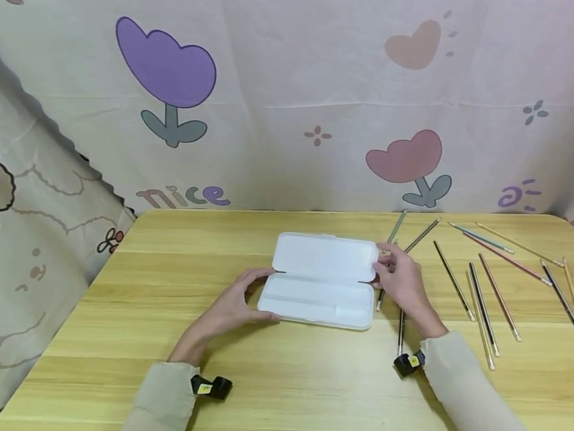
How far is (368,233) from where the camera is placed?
0.634 meters

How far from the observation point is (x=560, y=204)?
0.587 meters

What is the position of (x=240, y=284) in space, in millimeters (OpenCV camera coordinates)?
(-76, 128, 524)

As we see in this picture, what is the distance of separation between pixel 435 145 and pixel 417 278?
0.918ft

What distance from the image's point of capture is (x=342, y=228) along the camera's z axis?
660mm

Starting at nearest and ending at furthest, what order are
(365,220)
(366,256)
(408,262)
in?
(408,262)
(366,256)
(365,220)

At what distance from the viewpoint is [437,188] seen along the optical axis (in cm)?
61.2

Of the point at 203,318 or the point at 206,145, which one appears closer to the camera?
the point at 203,318

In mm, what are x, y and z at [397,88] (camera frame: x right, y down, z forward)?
(177, -229, 452)

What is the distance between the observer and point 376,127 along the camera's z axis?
0.513m

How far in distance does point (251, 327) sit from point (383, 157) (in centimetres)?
42.2

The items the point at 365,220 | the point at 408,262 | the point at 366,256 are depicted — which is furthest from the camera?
the point at 365,220

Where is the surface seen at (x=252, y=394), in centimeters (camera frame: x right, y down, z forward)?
(-5.0, 29.7, 46.7)

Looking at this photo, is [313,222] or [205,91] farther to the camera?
[313,222]

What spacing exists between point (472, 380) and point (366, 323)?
0.588 ft

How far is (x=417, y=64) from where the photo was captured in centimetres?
41.8

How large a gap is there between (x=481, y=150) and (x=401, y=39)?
0.283 m

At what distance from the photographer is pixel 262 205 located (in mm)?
715

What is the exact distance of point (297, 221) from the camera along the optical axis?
69.9 centimetres

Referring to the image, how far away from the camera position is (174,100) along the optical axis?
20.64 inches

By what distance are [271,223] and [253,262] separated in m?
0.120

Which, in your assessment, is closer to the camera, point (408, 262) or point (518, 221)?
point (408, 262)

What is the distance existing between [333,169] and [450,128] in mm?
237
